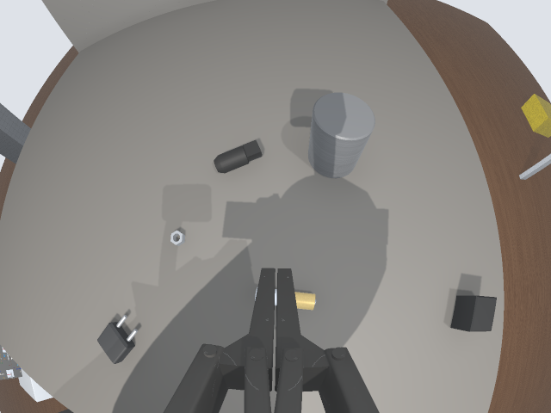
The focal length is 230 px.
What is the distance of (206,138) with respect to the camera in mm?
249

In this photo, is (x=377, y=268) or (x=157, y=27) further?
(x=157, y=27)

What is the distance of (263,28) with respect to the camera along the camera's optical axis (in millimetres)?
326

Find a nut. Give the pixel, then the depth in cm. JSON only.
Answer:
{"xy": [175, 236], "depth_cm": 21.1}

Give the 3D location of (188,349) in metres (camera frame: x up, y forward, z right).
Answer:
(-0.137, 0.178, -0.083)

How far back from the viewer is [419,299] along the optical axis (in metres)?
0.178

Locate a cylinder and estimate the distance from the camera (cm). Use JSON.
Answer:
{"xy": [338, 133], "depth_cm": 15.9}

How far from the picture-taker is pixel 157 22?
0.394m

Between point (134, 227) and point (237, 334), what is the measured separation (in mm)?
158

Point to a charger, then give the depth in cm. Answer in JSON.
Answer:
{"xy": [116, 341], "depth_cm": 16.5}

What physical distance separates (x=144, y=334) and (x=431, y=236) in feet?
1.030

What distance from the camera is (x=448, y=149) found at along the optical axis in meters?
0.226

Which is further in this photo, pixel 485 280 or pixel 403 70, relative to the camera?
pixel 403 70

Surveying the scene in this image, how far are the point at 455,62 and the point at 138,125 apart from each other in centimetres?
284.8

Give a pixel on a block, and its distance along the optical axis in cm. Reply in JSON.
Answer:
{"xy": [473, 313], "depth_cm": 13.7}

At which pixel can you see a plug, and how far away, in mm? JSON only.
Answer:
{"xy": [238, 157], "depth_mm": 217}

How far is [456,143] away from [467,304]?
20.2cm

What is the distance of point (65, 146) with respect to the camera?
280 mm

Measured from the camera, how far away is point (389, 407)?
0.143 meters

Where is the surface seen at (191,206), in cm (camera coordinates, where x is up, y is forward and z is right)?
(0.0, 22.3, -8.6)

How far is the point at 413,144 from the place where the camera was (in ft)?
0.755

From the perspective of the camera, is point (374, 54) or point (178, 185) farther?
point (374, 54)
